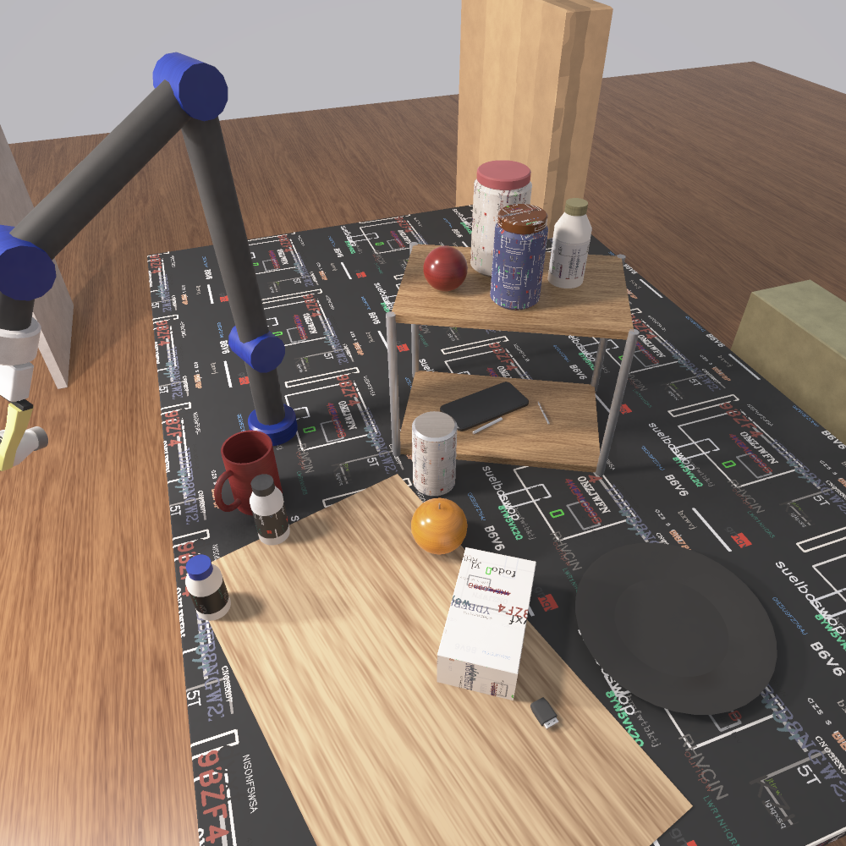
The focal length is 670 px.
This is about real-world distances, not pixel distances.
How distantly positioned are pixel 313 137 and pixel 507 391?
139.94 inches

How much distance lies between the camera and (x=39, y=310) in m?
2.177

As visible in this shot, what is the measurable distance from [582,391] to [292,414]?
0.512 meters

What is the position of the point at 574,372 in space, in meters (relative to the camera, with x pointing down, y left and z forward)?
(-0.095, -0.285, 1.261)

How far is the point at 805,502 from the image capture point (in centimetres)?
101.5

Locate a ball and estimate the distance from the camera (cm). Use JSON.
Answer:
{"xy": [445, 268], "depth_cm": 92.2}

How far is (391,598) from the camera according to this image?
2.922 feet

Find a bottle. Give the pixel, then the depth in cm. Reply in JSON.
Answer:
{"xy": [206, 588], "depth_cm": 82.6}

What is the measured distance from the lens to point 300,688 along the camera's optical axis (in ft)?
2.618

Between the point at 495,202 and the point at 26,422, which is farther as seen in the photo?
the point at 495,202

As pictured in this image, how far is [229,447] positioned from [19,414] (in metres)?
0.279

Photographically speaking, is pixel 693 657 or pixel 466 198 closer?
pixel 693 657

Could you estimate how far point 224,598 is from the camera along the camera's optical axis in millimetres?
860

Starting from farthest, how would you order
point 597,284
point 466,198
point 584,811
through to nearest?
point 466,198
point 597,284
point 584,811

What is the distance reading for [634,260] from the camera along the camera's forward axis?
9.711 ft

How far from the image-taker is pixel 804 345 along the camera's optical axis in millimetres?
2044

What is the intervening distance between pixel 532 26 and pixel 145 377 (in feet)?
5.437

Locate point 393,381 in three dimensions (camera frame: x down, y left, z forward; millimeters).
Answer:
(-61, 43, 992)

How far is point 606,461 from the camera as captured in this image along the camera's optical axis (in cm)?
103.9
